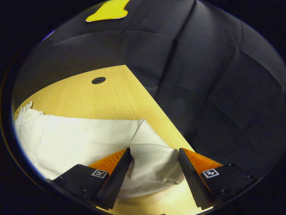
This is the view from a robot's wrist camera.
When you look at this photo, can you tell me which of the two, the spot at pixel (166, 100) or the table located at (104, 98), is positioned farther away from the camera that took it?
It's the spot at pixel (166, 100).
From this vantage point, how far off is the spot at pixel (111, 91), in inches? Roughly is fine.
That's 12 in.
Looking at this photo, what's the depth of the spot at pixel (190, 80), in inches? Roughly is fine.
That's 17 in.
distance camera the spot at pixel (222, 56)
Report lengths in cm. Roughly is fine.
I'd estimate 25 cm.
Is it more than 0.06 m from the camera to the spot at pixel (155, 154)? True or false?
true
